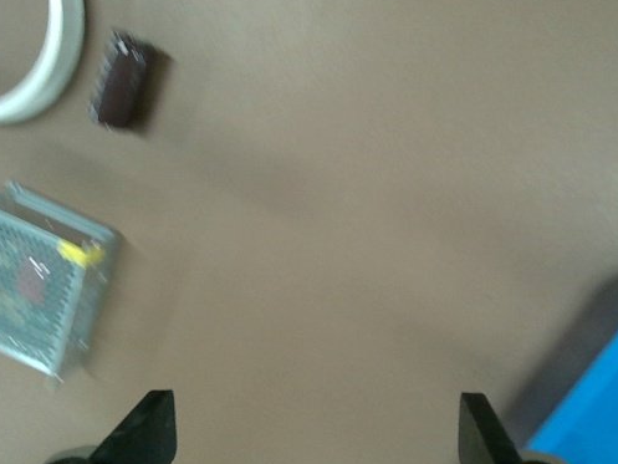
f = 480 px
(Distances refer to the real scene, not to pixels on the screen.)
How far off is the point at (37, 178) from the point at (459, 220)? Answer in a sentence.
My estimate is 32.1cm.
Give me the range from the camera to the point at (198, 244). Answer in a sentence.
The point at (198, 244) sits about 37.2cm away.
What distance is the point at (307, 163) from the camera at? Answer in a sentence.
That's 34.0cm.
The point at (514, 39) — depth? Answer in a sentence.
Its depth is about 29.3cm.
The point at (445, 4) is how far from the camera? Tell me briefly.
Close to 29.7cm.
